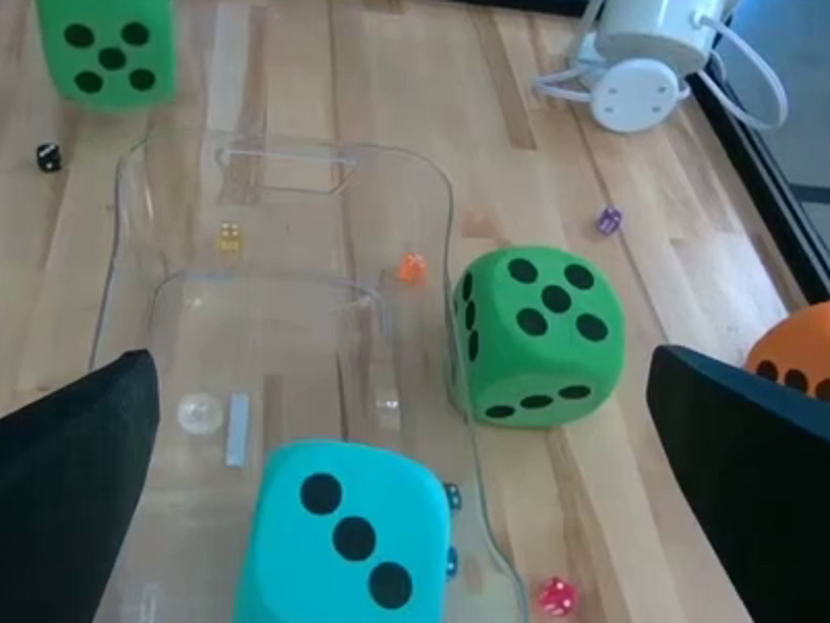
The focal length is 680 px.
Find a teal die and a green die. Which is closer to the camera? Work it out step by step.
Teal die: at (346, 564), depth ~ 25.5 cm
Green die: at (539, 317), depth ~ 34.8 cm
Depths: 25.5 < 34.8
Closer to the camera: teal die
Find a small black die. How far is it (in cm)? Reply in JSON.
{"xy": [46, 152], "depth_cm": 44.0}
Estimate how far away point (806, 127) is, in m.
2.295
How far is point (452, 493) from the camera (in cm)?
36.1
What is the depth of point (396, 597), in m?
0.252
